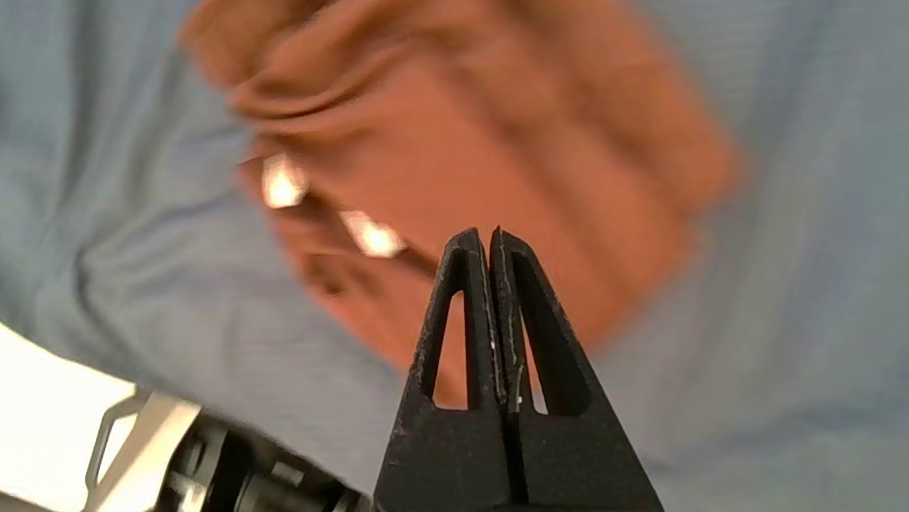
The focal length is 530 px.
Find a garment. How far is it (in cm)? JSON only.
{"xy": [467, 92], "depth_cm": 27.8}
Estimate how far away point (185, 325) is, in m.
0.359
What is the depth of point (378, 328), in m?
0.293
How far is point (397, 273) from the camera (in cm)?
28.5
